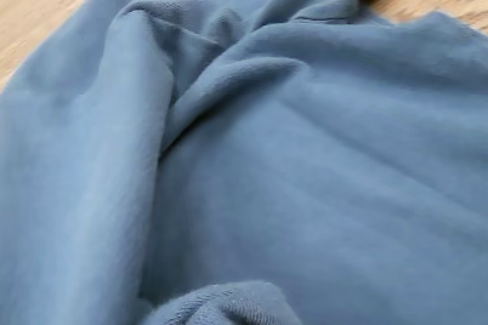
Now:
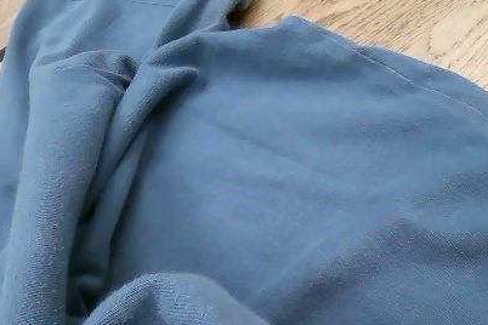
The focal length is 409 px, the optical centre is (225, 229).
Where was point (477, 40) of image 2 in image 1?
out of view
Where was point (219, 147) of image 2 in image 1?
[326, 161]
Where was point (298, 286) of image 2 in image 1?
out of view
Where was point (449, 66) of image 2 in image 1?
out of view
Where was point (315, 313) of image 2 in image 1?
out of view
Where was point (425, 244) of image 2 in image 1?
out of view
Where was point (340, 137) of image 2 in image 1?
out of view
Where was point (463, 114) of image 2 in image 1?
out of view
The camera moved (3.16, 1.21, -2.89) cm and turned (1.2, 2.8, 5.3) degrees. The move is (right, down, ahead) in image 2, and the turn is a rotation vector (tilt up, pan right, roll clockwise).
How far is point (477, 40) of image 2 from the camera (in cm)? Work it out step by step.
Match in image 1: out of view, so can't triangulate
Depth by eye ≈ 17.7 cm
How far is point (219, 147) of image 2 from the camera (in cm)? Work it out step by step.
Match in image 1: (326, 161)
Lens distortion: small
Without the rotation = (326, 161) rotated by (-1.2, -2.8, -5.3) degrees = (299, 162)
Disparity in x = 299 - 219 = 80 px
Pixels from centre = 299 - 225 = 74 px
Depth = (focal length × move right - pixels from centre × move ahead) / disparity = (409 × 3.16 - 74 × (-2.89)) / 80 = (1292.44 - (-213.86)) / 80 = 1506.3 / 80 = 18.8 cm
